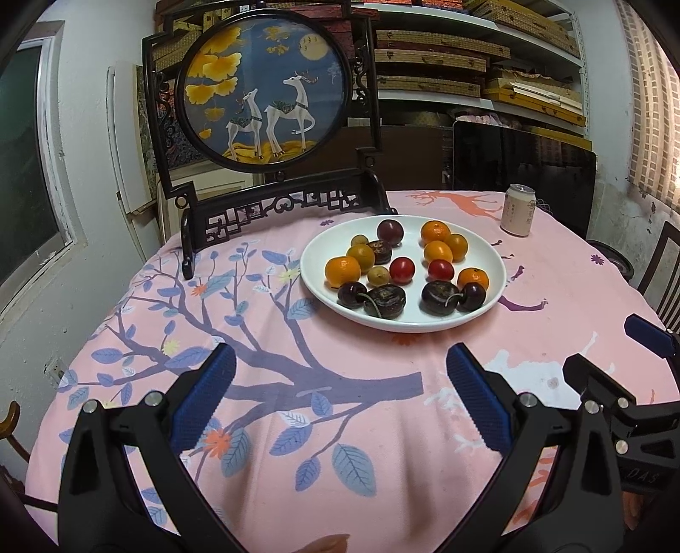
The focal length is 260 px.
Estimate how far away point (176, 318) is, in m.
0.286
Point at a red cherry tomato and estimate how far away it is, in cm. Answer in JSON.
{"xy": [440, 269], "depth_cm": 29.1}
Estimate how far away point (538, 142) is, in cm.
92.3
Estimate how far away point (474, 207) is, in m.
0.532
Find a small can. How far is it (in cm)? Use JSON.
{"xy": [520, 198], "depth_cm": 37.9}
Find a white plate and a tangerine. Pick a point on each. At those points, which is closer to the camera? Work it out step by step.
White plate: at (334, 240), depth ~ 38.0 cm
Tangerine: at (341, 269), depth ~ 28.7 cm
Compare the depths: 28.7 < 38.0
Closer to the camera: tangerine
